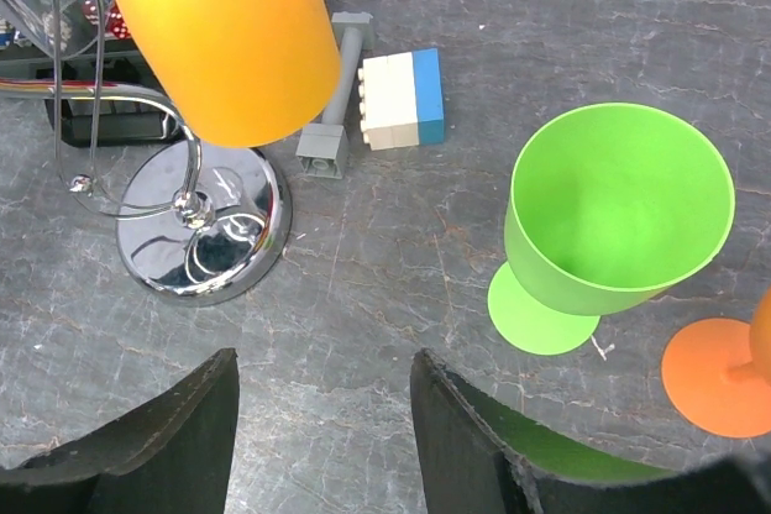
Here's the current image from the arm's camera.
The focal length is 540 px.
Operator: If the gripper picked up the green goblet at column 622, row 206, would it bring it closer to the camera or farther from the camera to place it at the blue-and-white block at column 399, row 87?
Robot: farther
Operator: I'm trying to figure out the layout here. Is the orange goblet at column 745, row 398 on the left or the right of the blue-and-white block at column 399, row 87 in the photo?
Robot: right
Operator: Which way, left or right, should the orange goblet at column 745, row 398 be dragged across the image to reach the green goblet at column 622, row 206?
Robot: left
